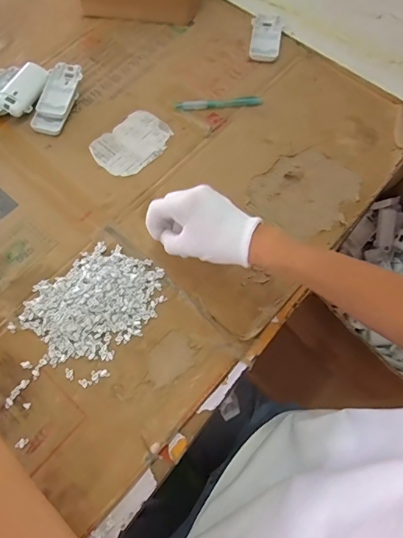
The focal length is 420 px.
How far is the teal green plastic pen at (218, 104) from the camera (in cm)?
63.3
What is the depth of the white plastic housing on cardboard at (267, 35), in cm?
68.4
